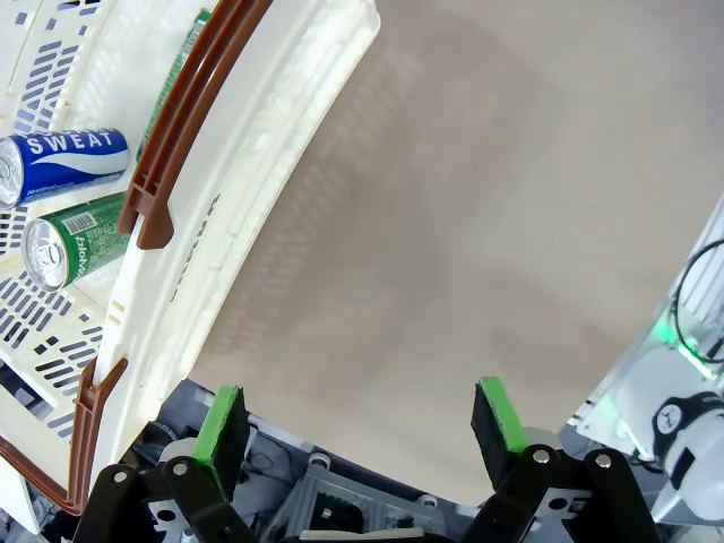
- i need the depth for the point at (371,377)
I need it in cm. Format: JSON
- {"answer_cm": 37.2}
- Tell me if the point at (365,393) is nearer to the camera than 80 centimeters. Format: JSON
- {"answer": true}
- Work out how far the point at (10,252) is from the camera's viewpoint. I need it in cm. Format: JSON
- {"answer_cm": 32.2}
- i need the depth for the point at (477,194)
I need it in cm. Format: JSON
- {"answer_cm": 30.8}
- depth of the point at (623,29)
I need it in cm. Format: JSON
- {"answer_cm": 24.5}
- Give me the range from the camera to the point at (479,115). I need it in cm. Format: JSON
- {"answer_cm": 28.8}
